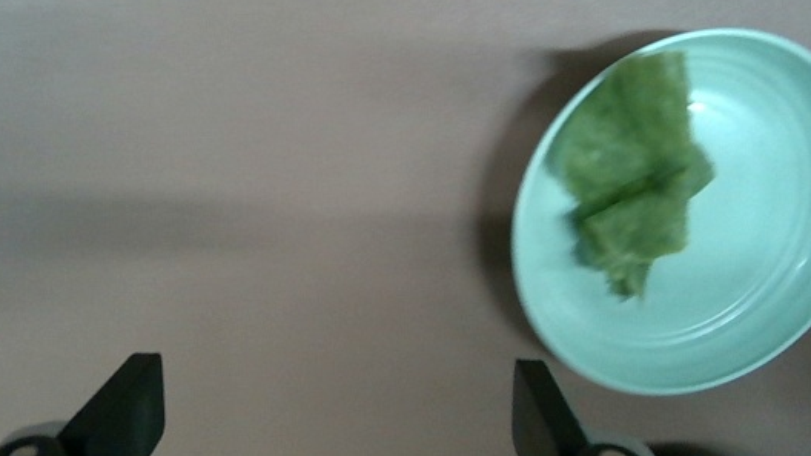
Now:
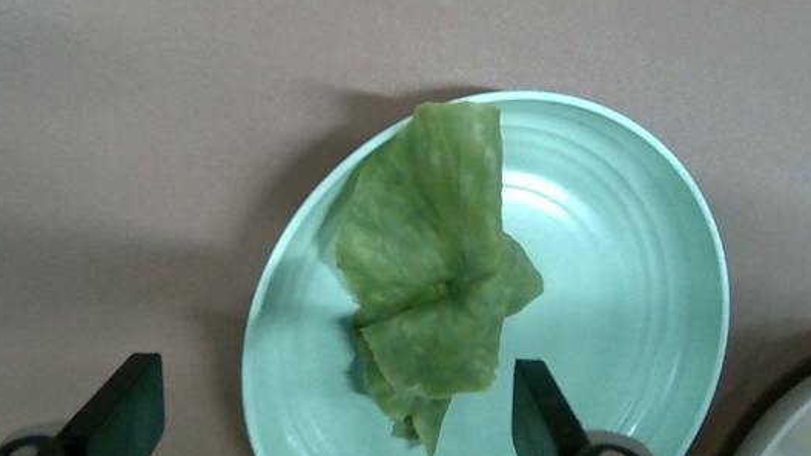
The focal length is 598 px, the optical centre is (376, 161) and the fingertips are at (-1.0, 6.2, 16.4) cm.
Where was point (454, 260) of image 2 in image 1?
[654, 161]
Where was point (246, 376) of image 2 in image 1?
[518, 261]
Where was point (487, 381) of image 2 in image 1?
[683, 245]
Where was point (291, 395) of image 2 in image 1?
[538, 272]
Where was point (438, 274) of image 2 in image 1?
[641, 173]
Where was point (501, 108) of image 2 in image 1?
[682, 48]
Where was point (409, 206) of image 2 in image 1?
[617, 128]
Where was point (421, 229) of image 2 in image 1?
[628, 143]
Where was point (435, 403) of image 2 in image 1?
[641, 266]
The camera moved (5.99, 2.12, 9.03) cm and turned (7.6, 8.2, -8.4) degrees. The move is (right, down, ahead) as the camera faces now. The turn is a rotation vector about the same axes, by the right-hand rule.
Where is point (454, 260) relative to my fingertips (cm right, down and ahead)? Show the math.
In image 1: (654, 161)
Lens distortion: small
Corrected for the turn = (654, 161) rotated by (-7.6, -8.2, 8.4) degrees = (550, 272)
Shift in x = 550 - 454 = 96 px
Pixels from centre = 550 - 376 = 174 px
Depth = (focal length · move right - pixels from centre · move ahead) / shift = (598 · 5.99 - 174 · 9.03) / 96 = (3582.02 - 1571.22) / 96 = 2010.8 / 96 = 20.9 cm
Right of the camera = (x - centre x) · depth / focal length = (454 - 376) · 20.9 / 598 = 2.7 cm
Down from the camera = (y - centre y) · depth / focal length = (260 - 161) · 20.9 / 598 = 3.5 cm
From the fingertips = (right, down, depth) - fingertips = (2.7, 3.5, 20.9) - (-1.0, 6.2, 16.4) = (3.7, -2.7, 4.5) cm
If I closed now, would that point be between the fingertips? no
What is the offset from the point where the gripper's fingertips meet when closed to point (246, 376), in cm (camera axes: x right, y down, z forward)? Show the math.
In image 1: (518, 261)
Lens distortion: small
Corrected for the turn = (518, 261) rotated by (-7.6, -8.2, 8.4) degrees = (411, 356)
Shift in x = 411 - 246 = 165 px
Pixels from centre = 411 - 376 = 35 px
Depth = (focal length · move right - pixels from centre · move ahead) / shift = (598 · 5.99 - 35 · 9.03) / 165 = (3582.02 - 316.05) / 165 = 3265.97 / 165 = 19.8 cm
Right of the camera = (x - centre x) · depth / focal length = (246 - 376) · 19.8 / 598 = -4.3 cm
Down from the camera = (y - centre y) · depth / focal length = (376 - 161) · 19.8 / 598 = 7.1 cm
From the fingertips = (right, down, depth) - fingertips = (-4.3, 7.1, 19.8) - (-1.0, 6.2, 16.4) = (-3.3, 0.9, 3.4) cm
If I closed now, would that point be between the fingertips? no
